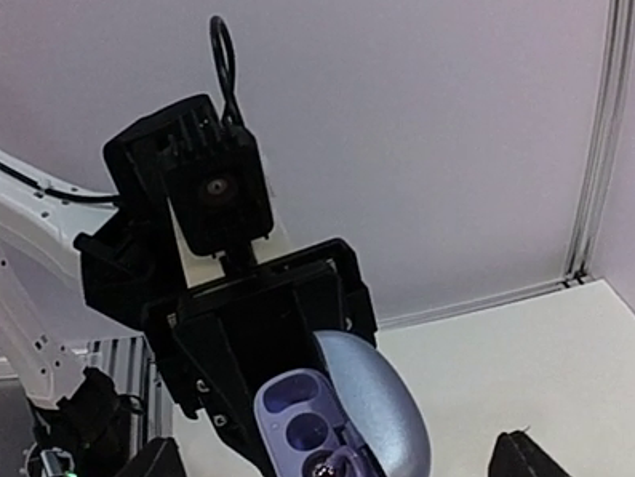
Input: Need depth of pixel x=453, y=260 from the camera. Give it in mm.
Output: 832 mm
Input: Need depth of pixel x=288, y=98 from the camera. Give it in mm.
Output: 639 mm
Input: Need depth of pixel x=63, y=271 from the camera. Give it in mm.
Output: 351 mm
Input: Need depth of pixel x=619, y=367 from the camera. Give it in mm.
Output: 676 mm
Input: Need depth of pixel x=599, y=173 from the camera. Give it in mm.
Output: 774 mm
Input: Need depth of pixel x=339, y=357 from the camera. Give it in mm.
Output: 154 mm
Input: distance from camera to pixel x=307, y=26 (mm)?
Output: 594 mm
